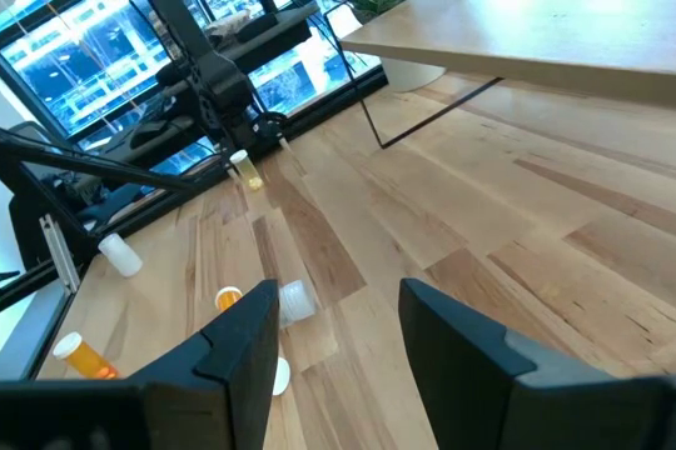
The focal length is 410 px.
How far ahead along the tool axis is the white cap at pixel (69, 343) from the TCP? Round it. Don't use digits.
Nine inches
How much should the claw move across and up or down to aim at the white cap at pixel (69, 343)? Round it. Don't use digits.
Left by nine inches; down by seven inches
